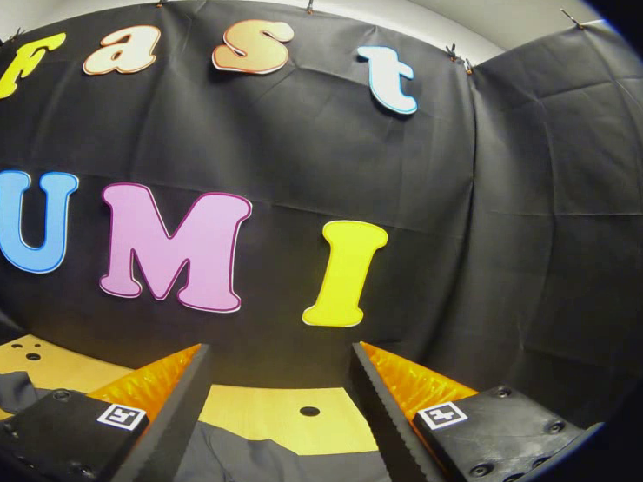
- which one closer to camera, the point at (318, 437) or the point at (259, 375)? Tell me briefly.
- I'd say the point at (318, 437).
